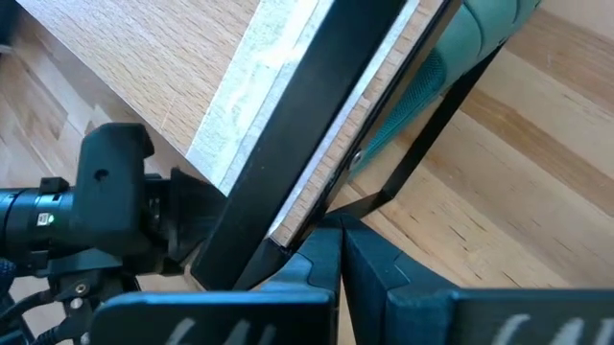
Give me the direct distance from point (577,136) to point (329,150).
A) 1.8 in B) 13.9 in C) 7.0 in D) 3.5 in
C)
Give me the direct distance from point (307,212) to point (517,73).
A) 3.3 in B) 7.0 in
B)
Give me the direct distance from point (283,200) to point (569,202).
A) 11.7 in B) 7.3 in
B)
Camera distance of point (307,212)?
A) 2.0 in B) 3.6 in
B)
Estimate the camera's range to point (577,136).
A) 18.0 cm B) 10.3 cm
A)
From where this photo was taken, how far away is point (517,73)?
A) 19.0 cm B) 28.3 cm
A)
